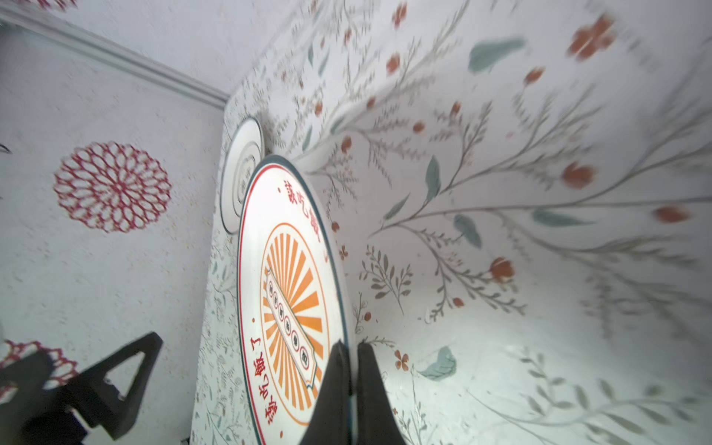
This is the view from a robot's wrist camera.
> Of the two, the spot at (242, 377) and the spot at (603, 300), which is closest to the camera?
The spot at (603, 300).
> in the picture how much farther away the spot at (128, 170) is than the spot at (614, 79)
40.5 centimetres.
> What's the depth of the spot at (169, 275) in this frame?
54.9 centimetres.
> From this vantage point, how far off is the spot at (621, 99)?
10.8 centimetres.
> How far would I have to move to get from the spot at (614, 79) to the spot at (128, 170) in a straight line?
71.0 centimetres.
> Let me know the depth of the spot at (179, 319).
55.7 centimetres.
